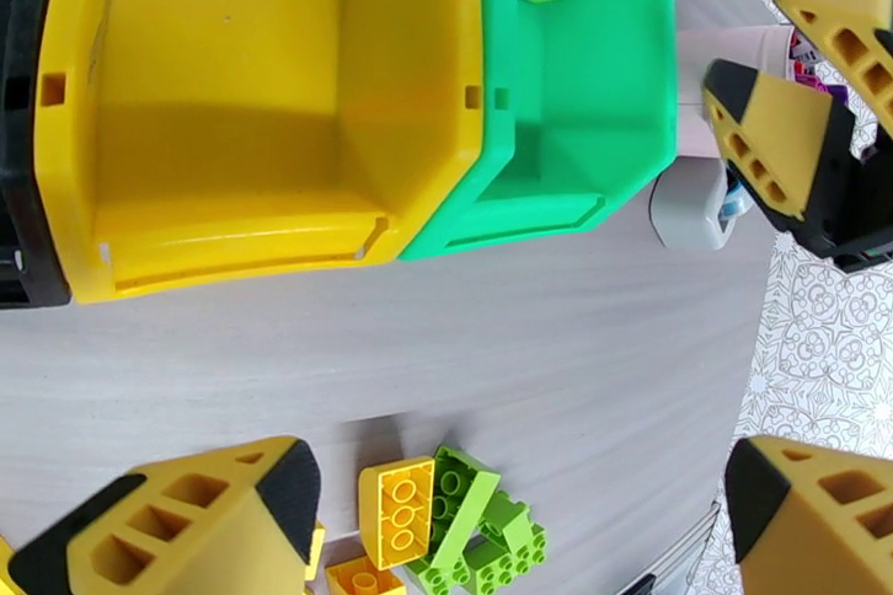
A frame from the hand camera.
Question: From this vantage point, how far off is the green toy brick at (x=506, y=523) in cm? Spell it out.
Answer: Twenty-six centimetres

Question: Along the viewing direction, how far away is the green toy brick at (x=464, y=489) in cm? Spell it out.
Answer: Twenty-four centimetres

